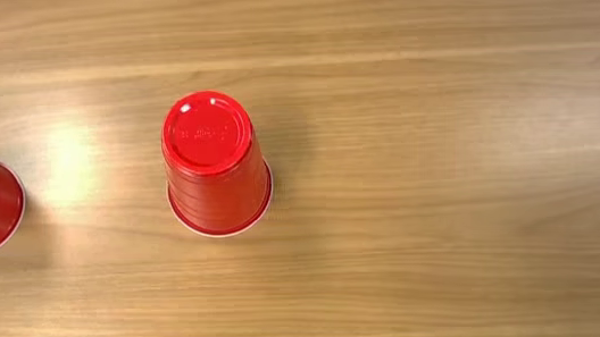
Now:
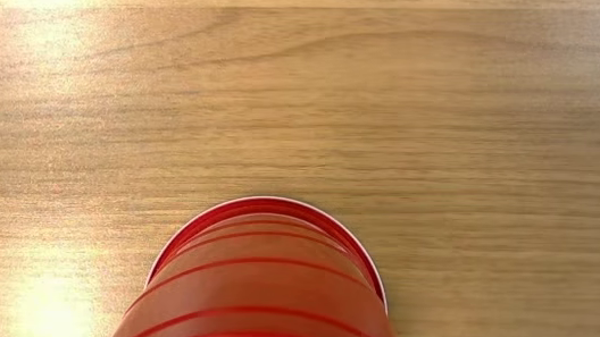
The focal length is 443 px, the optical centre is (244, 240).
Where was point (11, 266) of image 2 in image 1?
[109, 172]
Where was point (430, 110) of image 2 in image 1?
[276, 100]
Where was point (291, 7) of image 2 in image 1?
[220, 69]
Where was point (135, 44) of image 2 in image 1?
[162, 86]
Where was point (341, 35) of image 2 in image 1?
[240, 77]
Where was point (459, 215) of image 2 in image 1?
[293, 136]
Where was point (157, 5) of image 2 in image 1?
[170, 72]
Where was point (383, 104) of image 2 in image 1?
[258, 99]
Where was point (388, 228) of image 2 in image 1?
[265, 143]
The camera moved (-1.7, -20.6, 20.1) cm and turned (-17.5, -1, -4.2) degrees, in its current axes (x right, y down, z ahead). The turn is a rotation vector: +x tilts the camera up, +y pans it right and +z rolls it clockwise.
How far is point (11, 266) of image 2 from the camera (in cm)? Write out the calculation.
In image 1: (109, 172)
Lens distortion: small
Corrected for the turn = (109, 172) rotated by (17.5, 1, 4.2) degrees = (115, 12)
Parallax in y = 12 - 266 = -254 px
Pixels from centre = 12 - 240 = -228 px
Depth = (focal length × move down - pixels from centre × move ahead) / parallax = (443 × (-20.6) - (-228) × 20.1) / (-254) = (-9125.8 - (-4582.8)) / (-254) = -4543 / (-254) = 17.9 cm
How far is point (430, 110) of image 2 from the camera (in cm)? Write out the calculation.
In image 1: (276, 100)
Lens distortion: small
Corrected for the turn = (276, 100) rotated by (17.5, 1, 4.2) degrees = (307, -67)
Parallax in y = -67 - 110 = -177 px
Pixels from centre = -67 - 240 = -307 px
Depth = (focal length × move down - pixels from centre × move ahead) / parallax = (443 × (-20.6) - (-307) × 20.1) / (-177) = (-9125.8 - (-6170.7)) / (-177) = -2955.1 / (-177) = 16.7 cm
